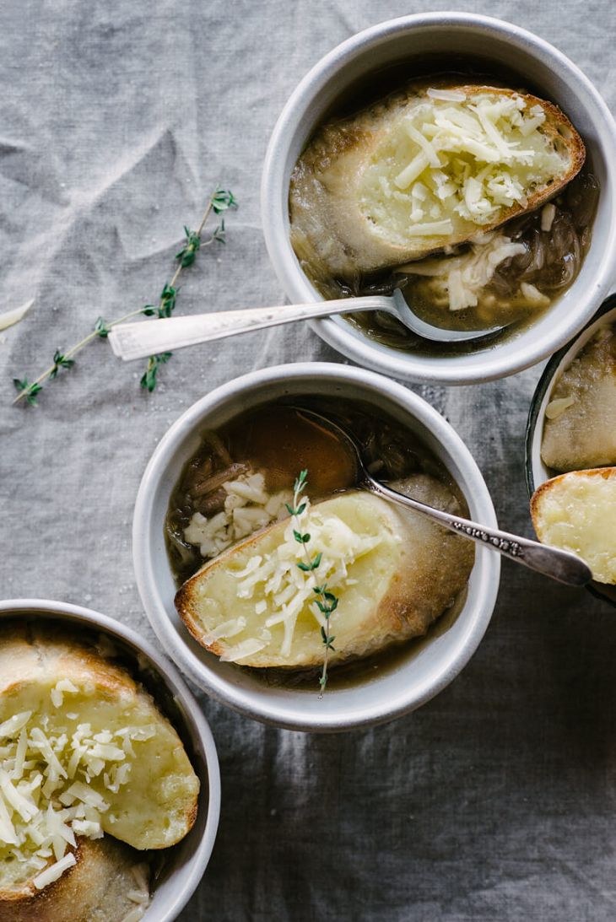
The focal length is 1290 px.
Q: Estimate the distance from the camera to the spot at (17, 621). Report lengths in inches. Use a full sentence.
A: The distance from the camera to the spot at (17, 621) is 20 inches.
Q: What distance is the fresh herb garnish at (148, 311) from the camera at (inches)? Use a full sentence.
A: The depth of the fresh herb garnish at (148, 311) is 22 inches.
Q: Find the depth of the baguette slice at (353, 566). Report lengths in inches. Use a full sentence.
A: Measured from the camera, the baguette slice at (353, 566) is 19 inches away.
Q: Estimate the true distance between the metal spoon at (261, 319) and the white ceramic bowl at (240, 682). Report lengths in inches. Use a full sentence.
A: Going straight from the metal spoon at (261, 319) to the white ceramic bowl at (240, 682) covers 5 inches.
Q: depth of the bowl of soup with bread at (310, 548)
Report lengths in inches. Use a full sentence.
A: From the lens, the bowl of soup with bread at (310, 548) is about 19 inches away.
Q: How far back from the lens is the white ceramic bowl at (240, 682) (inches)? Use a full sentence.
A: The white ceramic bowl at (240, 682) lies at roughly 20 inches from the camera.
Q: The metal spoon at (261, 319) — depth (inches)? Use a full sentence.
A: From where the picture was taken, the metal spoon at (261, 319) is about 19 inches away.
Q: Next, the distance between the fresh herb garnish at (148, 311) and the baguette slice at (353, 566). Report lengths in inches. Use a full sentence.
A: Measured in 3D, the distance from the fresh herb garnish at (148, 311) to the baguette slice at (353, 566) is 6 inches.
